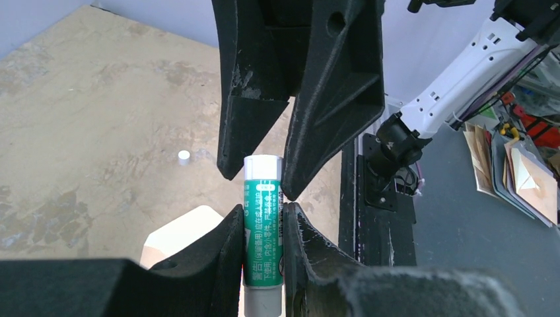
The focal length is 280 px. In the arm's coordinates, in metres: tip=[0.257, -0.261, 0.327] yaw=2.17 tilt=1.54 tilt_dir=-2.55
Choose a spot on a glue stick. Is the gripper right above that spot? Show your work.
Glue stick: at (263, 198)
Where the gripper would land: (269, 207)
Gap right in the picture ≈ -0.005 m
Gap up in the picture ≈ -0.006 m (measured parallel to the ground, though from here the point appears above the landing spot)
Picture right, in the arm's axes = (cos(yaw), sin(yaw)) = (cos(2.17), sin(2.17)) = (-0.564, 0.826)
Picture up, in the arm's axes = (-sin(yaw), cos(yaw)) = (-0.826, -0.564)
Move = gap right * picture right + gap up * picture up = -0.005 * (-0.564, 0.826) + (-0.006) * (-0.826, -0.564) = (0.008, -0.001) m
Goal = tip + move = (0.257, -0.261) + (0.008, -0.001) = (0.265, -0.262) m
Distance to move = sqrt(0.008^2 + (-0.001)^2) = 0.008 m
Lined up (within 0.02 m)? 0.008 < 0.02, so yes
